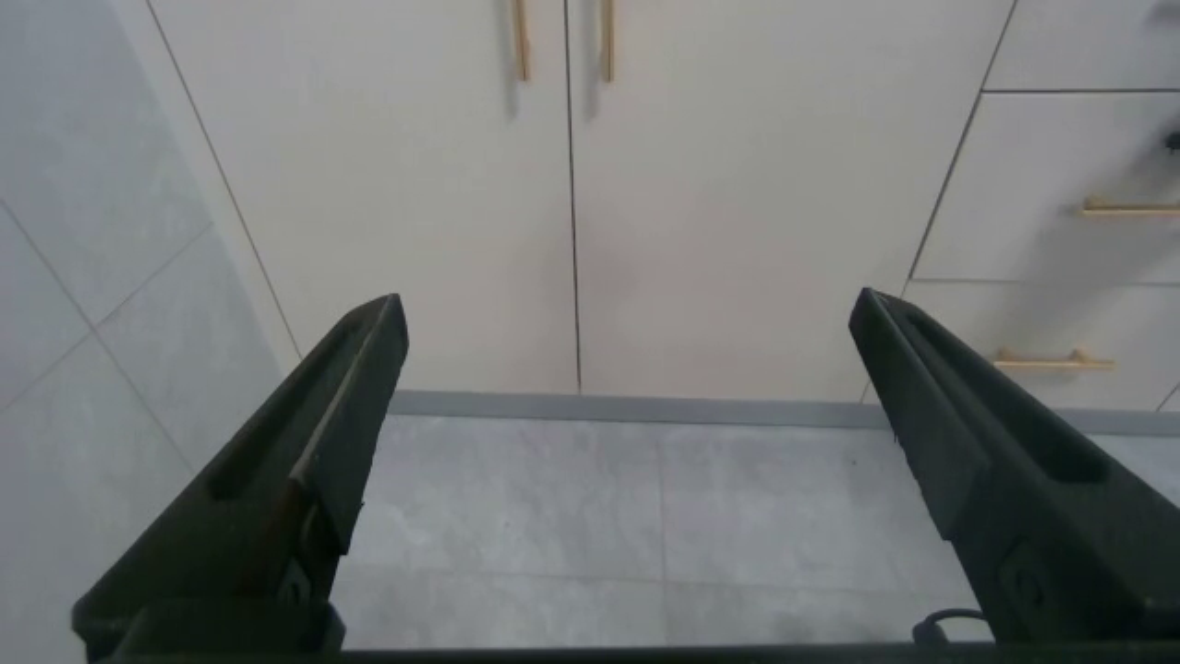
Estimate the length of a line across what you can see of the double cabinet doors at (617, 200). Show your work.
Real size: about 83.4 cm
Opposite edges: (236, 200), (935, 200)
Apparent size = 935 - 236 = 699 px
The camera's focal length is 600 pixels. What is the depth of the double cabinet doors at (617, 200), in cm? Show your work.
Distance = focal length * real size / apparent size = 600 * 83.4 / 699 = 71.6 cm
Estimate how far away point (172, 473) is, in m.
0.69
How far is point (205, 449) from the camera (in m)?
0.74
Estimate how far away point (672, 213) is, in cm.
72.4
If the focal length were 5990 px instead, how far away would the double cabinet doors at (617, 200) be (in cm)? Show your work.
Distance = focal length * real size / apparent size = 5990 * 83.4 / 699 = 714.7 cm
